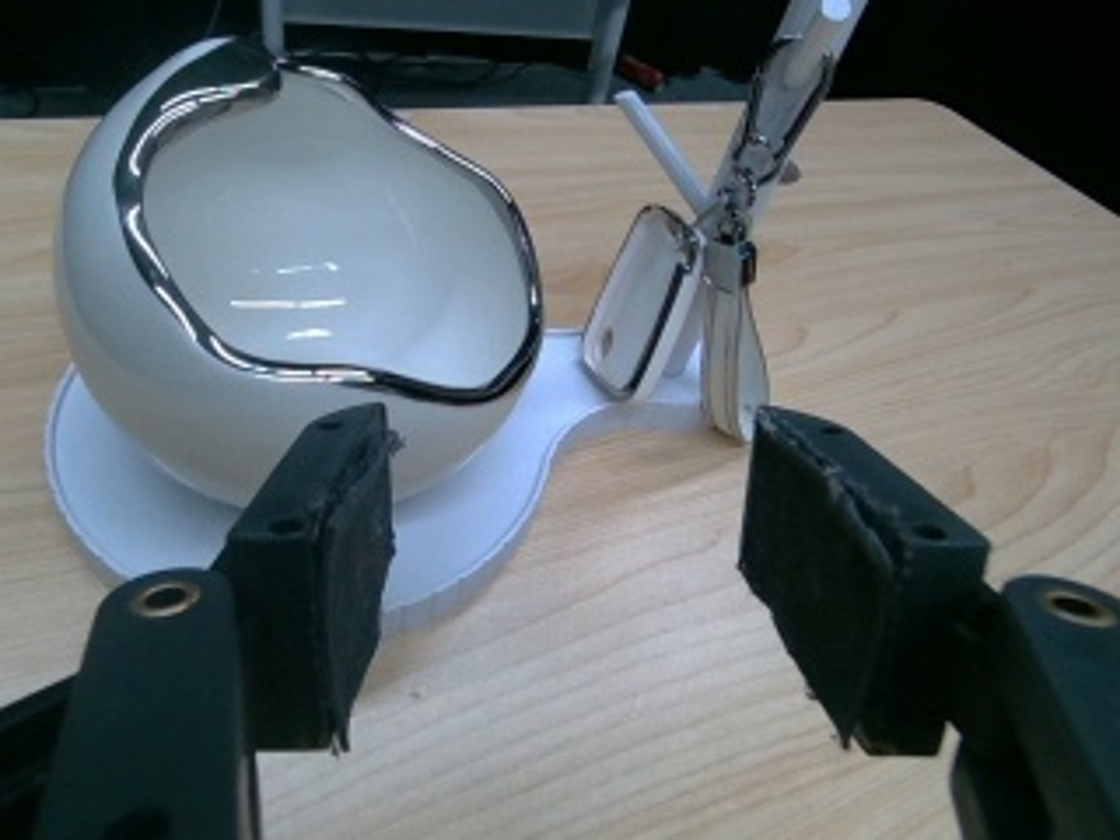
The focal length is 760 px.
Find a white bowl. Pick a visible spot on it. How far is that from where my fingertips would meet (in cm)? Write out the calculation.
Where the fingertips would meet: pixel (566, 463), depth ≈ 11.2 cm
White bowl: pixel (299, 267), depth ≈ 25.5 cm
Forward = object depth − fingertip depth = 25.5 − 11.2 = 14.3 cm
Right of the fingertips ≈ -7.6 cm
Down from the fingertips ≈ -5.7 cm
Distance = √(forward² + right² + down²) = √(14.3² + (-7.6)² + (-5.7)²) = 17.2 cm
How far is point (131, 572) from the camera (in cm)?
21.2
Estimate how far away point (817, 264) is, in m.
0.415
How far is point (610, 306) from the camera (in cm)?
29.4
